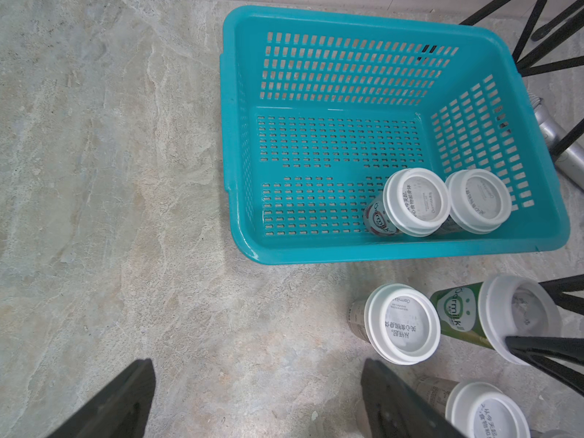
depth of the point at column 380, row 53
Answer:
325 millimeters
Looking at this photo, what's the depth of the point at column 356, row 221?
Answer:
344 millimeters
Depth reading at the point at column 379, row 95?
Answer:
379 millimeters
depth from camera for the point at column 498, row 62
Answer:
340 millimeters
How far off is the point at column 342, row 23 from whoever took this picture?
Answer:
286 millimeters
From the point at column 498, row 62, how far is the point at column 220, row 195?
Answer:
370 millimeters
